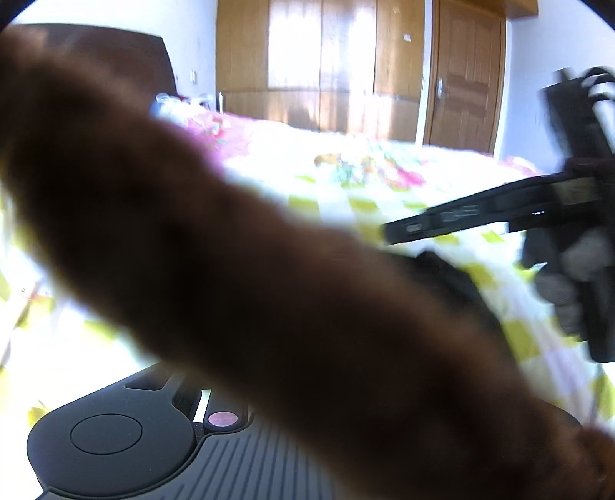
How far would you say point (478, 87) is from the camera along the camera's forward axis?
229.1 centimetres

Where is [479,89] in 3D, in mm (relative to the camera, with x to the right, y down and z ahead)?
(1859, -1911, 2300)

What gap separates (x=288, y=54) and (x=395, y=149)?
5.098 feet

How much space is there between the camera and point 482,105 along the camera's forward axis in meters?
2.401

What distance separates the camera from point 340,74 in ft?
6.274

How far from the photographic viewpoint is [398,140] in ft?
7.242

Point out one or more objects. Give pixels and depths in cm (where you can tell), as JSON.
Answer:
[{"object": "pants", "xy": [454, 277]}, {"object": "blurred brown band", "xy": [250, 277]}, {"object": "door", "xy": [465, 77], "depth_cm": 224.4}]

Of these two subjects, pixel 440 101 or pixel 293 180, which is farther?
pixel 440 101

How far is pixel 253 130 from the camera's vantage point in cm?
107.8

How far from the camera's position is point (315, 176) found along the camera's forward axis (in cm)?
65.4

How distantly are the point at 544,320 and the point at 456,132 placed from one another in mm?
3080

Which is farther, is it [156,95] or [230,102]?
[230,102]

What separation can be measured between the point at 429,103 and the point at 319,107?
4.208 ft

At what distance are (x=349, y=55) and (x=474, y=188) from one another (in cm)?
185.2

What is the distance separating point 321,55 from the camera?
1.830 m

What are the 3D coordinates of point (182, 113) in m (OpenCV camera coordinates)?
(-0.537, -0.635, 1.002)

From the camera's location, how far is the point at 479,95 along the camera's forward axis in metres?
2.343
